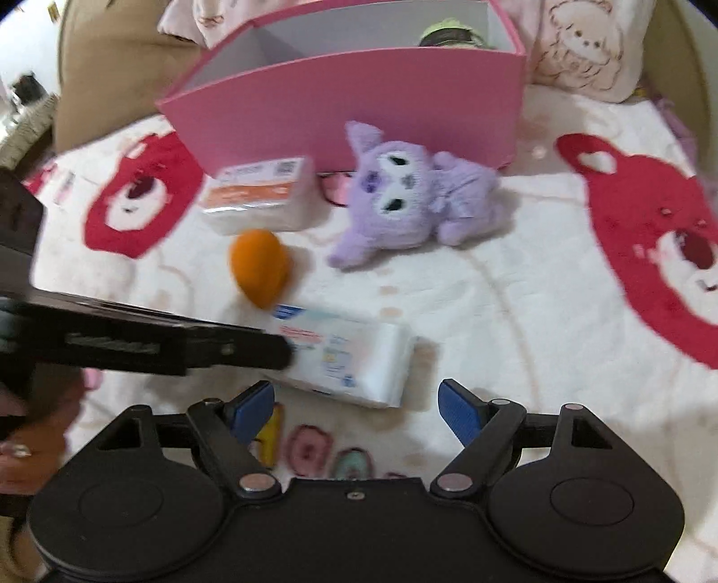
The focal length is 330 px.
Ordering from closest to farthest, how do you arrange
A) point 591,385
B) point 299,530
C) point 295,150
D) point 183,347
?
point 299,530
point 183,347
point 591,385
point 295,150

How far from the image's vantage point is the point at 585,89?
0.829 ft

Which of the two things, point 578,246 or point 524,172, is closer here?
point 578,246

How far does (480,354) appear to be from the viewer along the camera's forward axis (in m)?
0.176

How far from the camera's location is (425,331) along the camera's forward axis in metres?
0.189

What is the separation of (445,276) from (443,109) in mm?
113

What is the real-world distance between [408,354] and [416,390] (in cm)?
2.1

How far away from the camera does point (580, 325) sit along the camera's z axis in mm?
168

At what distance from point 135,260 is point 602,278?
38.8 cm

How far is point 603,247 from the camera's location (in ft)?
0.597

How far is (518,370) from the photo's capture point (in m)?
0.167

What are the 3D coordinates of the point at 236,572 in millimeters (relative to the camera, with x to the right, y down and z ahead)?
(-17, 38, 34)

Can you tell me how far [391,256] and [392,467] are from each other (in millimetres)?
130

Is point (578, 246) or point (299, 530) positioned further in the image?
point (578, 246)

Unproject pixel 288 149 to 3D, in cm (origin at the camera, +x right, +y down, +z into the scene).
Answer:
(-5.5, -13.1, 24.9)

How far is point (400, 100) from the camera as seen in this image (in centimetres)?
18.7

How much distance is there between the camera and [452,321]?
0.189m

